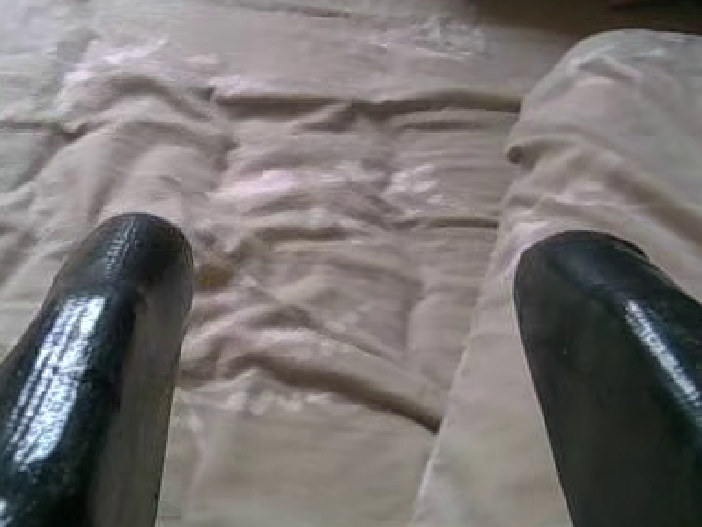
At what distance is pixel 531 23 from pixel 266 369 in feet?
1.99

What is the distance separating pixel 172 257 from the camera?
0.09 m

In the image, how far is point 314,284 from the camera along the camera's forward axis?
0.54 m

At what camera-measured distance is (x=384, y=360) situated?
0.50 meters

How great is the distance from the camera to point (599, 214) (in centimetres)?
48.4

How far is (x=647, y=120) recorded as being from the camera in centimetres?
57.1

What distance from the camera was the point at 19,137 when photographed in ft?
1.97

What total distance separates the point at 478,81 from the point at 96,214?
1.393 feet

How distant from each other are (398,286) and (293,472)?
18.2cm

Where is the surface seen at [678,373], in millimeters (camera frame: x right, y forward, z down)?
(30, 71, 10)

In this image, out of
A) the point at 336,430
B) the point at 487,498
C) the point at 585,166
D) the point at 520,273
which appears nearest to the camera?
the point at 520,273

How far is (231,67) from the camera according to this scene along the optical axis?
0.73 meters

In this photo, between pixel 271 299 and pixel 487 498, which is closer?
pixel 487 498

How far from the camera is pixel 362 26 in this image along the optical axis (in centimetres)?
82.2

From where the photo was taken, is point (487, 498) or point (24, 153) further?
point (24, 153)

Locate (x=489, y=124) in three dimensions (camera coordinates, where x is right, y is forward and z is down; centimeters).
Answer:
(13.4, 72.9, -13.6)

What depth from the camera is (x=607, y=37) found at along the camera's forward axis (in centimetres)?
68.6

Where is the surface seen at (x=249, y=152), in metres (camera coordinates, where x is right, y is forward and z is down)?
(-0.089, 0.644, -0.098)

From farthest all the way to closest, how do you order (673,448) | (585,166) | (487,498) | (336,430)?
(585,166)
(336,430)
(487,498)
(673,448)

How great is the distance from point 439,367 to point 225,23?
1.546 ft

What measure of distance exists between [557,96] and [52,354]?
24.85 inches

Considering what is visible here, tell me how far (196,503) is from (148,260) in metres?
0.35

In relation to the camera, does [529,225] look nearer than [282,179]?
Yes
